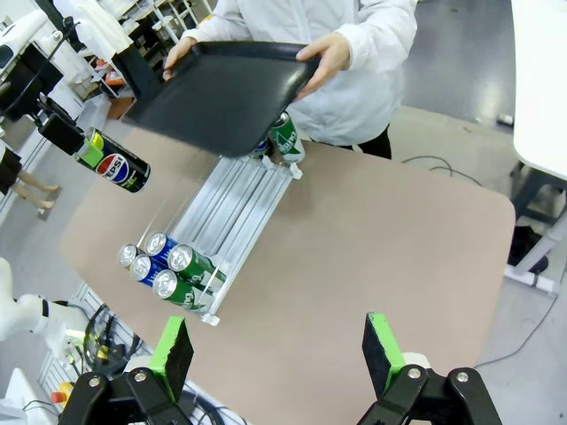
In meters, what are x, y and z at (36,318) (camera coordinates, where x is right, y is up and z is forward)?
(-0.708, -0.280, 0.701)

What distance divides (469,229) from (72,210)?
3.017 meters

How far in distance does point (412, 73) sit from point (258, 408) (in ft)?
7.221

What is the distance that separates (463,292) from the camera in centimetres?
49.6

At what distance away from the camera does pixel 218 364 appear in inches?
22.58

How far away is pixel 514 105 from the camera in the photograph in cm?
161.1

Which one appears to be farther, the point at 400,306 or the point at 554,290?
the point at 554,290

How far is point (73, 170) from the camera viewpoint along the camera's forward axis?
9.309ft

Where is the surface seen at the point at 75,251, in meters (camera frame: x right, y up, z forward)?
(-0.653, -0.098, 0.864)

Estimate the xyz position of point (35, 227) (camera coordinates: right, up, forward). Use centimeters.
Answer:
(-259.3, -7.8, 267.2)

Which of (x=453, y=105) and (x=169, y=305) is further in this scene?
(x=453, y=105)

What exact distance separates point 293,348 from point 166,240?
304 millimetres

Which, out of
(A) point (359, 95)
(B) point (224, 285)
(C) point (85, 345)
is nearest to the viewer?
(B) point (224, 285)

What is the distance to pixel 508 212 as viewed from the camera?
52.6cm

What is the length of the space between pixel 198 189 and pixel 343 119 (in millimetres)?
414

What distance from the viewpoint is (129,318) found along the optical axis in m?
0.686

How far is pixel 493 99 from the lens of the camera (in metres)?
1.679

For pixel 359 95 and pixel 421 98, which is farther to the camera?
pixel 421 98

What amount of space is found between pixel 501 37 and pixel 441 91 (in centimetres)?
99.3

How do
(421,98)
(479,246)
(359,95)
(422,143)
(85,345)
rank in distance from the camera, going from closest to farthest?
(479,246) → (359,95) → (85,345) → (422,143) → (421,98)

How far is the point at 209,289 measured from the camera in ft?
1.972

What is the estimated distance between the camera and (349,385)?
488mm

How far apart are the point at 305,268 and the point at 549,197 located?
156.1 centimetres
